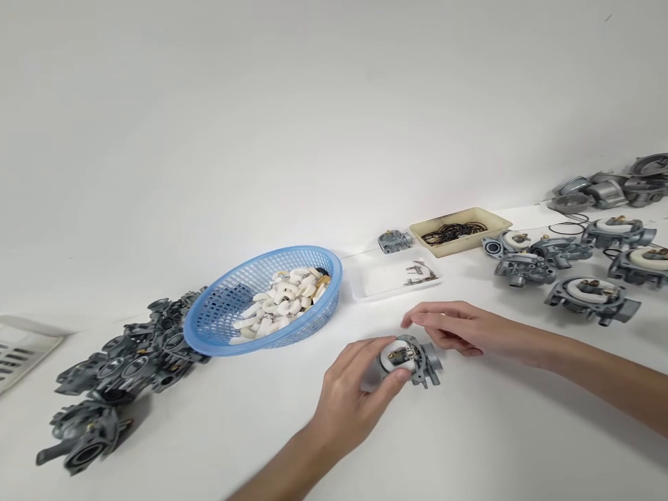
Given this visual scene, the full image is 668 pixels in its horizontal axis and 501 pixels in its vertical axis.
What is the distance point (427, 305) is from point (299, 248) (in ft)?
1.021

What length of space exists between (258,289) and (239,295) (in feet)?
0.141

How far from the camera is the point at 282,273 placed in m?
0.528

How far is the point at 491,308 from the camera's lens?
30.7cm

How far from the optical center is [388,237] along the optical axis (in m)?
0.473

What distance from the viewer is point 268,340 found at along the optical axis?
301 millimetres

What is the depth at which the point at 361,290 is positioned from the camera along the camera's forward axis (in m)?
0.436

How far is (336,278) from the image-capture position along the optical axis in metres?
0.358

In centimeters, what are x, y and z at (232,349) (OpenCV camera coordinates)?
(-13.3, 17.5, 31.2)

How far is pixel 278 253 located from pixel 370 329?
0.964 ft

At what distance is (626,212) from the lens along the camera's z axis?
349 millimetres

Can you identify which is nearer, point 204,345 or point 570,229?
point 204,345

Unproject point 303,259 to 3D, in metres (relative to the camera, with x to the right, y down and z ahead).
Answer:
(-0.066, 0.027, 0.496)

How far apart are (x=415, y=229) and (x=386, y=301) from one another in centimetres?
23.6

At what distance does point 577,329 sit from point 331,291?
0.337m

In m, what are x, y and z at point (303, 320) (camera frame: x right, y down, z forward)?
(-0.040, 0.127, 0.307)

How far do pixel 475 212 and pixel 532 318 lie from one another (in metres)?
0.328

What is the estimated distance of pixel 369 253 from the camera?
0.533 m

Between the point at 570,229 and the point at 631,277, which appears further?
the point at 570,229

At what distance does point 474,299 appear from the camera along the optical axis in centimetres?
32.7
